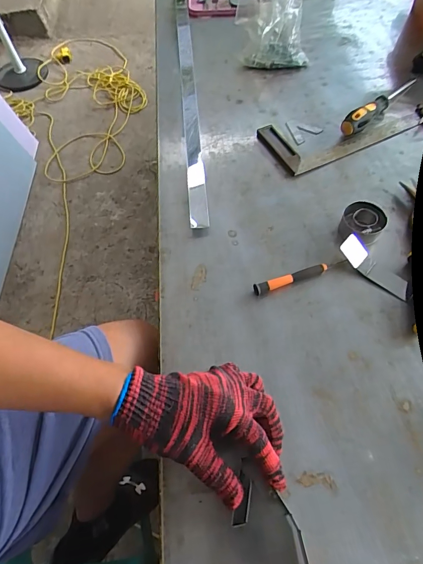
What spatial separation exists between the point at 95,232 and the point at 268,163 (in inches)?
42.56

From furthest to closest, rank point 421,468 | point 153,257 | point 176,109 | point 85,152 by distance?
1. point 85,152
2. point 153,257
3. point 176,109
4. point 421,468

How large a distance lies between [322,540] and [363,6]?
3.303 ft

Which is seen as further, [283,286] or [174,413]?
[283,286]

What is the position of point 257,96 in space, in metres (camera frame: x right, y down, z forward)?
(0.083, -0.329, 0.666)

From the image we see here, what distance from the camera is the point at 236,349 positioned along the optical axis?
17.03 inches

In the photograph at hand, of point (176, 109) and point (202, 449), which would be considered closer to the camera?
point (202, 449)

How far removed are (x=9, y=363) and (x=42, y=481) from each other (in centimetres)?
16.9

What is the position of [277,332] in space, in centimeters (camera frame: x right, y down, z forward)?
(7.7, 6.0, 44.1)

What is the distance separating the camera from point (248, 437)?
0.330 m

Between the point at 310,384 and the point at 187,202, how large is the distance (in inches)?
12.03

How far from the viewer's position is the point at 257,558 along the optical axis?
33.6cm

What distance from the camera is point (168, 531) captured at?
0.352 m

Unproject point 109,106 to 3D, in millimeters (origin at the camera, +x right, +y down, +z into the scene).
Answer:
(-521, -903, 1931)

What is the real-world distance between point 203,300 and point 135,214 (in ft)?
3.770

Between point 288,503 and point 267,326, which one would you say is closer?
point 288,503

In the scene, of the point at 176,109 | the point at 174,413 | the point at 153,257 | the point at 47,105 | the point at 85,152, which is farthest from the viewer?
the point at 47,105

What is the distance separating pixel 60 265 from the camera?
143.6 centimetres

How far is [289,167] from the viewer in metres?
0.569

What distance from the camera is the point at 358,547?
33.4 cm

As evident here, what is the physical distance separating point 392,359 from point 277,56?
1.965 feet

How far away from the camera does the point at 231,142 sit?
0.612 meters

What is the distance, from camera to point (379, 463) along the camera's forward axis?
1.199 ft
